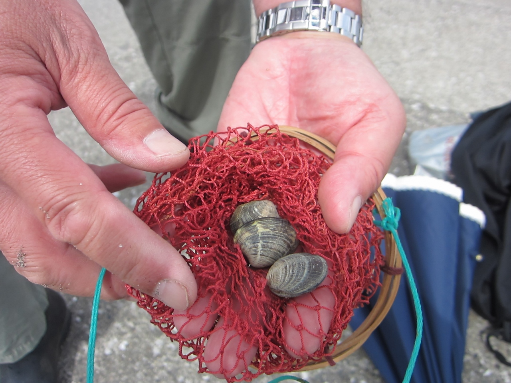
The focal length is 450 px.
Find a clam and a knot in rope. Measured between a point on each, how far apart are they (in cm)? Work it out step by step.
Clam: at (266, 240), depth ~ 24.1 cm
Knot in rope: at (389, 216), depth ~ 24.2 cm
Gap in the image plane ~ 6.7 cm
Depth gap = 24.2 - 24.1 = 0.1 cm
Total distance = sqrt(gap in the image plane**2 + depth gap**2) = sqrt(6.7**2 + 0.1**2) = 6.7 cm
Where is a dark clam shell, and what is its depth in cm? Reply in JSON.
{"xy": [296, 275], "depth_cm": 22.7}
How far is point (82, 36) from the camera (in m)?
0.212
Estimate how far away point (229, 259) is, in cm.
25.2
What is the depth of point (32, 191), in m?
0.192
